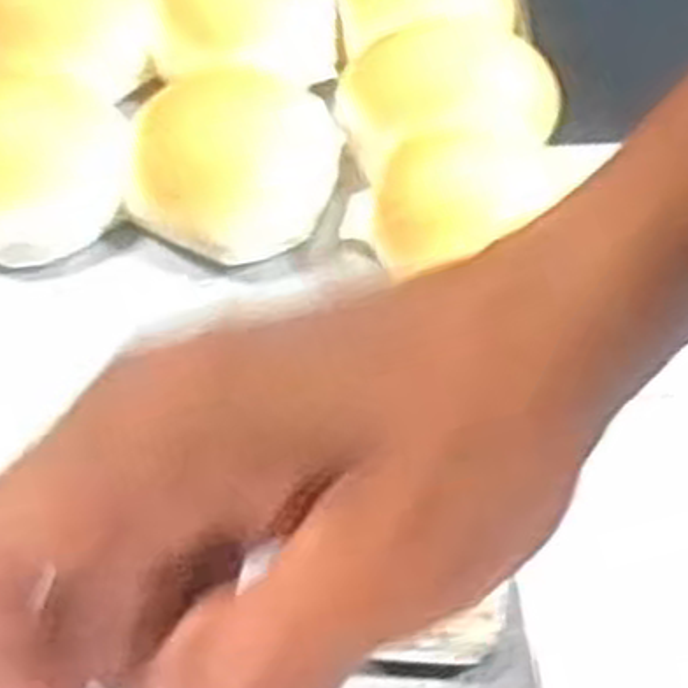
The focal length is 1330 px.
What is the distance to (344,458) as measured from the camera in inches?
8.80

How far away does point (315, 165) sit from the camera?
64.3 centimetres

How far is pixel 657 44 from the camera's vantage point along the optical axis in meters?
1.767

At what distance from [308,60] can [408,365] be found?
1.795 ft

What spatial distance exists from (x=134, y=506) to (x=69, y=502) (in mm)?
10

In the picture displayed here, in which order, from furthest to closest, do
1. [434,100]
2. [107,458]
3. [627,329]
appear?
[434,100] > [627,329] > [107,458]

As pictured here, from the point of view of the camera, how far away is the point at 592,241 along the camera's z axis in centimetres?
25.9

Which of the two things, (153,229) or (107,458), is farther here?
(153,229)

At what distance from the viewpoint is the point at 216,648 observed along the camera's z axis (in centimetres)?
22.0

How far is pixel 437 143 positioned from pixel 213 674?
0.416 meters

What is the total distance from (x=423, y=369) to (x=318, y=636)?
0.157ft

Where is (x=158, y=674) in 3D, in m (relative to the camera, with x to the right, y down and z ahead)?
(-0.031, 0.056, 0.229)

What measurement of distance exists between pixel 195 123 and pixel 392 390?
0.422 m

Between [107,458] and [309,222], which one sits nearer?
[107,458]

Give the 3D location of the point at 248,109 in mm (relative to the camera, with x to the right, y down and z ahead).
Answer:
(-44, -109, 635)

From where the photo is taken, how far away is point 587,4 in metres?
1.690

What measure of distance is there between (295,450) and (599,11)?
5.183ft

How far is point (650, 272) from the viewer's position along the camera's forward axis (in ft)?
0.846

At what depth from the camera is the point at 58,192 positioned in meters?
0.633

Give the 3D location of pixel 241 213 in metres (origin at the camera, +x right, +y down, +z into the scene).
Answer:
(-0.047, -0.061, 0.633)

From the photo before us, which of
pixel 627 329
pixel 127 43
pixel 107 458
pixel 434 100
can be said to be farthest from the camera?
pixel 127 43

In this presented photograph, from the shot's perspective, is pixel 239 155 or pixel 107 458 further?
pixel 239 155

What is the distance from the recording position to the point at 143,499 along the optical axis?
0.227 m
